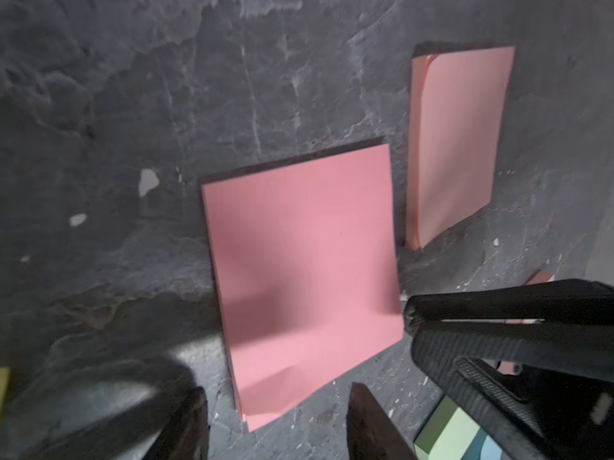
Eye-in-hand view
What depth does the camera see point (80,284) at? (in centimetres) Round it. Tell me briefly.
Relative to the camera, point (80,284) sits at a depth of 6 cm.
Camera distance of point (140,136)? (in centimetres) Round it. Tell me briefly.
The range from the camera to point (140,136) is 7 cm.
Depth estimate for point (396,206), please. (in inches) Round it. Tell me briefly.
The range from the camera to point (396,206) is 5 in.
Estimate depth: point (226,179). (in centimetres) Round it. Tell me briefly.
The camera is separated from point (226,179) by 8 cm.
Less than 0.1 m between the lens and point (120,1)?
Yes.
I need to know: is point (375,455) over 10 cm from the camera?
No.
